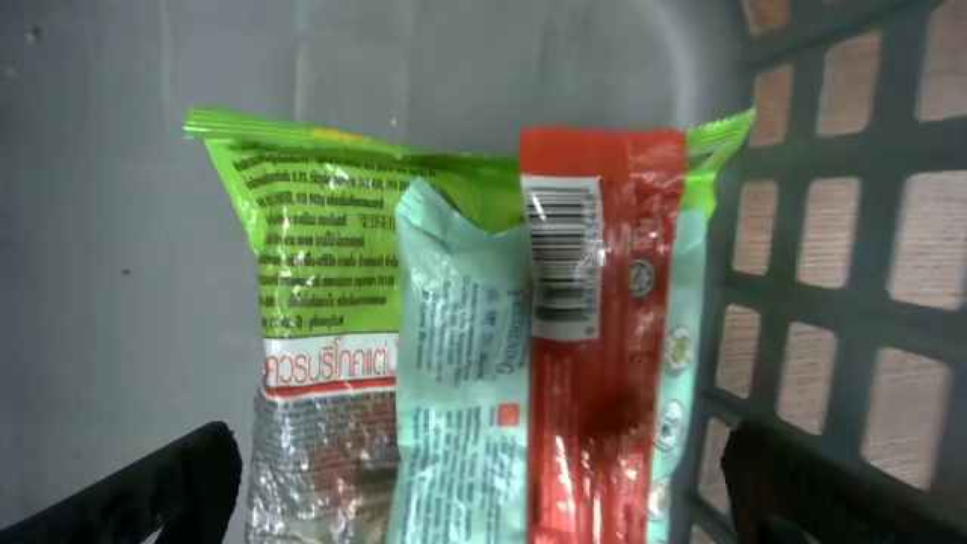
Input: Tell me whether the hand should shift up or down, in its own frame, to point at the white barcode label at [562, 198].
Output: up
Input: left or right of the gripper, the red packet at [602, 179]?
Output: right
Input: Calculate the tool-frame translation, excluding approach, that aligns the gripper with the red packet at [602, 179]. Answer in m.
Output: 0.024 right and 0.046 up
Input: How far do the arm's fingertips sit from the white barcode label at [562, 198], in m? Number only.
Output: 0.051
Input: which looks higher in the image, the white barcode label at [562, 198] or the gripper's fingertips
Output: the white barcode label at [562, 198]
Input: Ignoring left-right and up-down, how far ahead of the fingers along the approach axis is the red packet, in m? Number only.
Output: 0.025
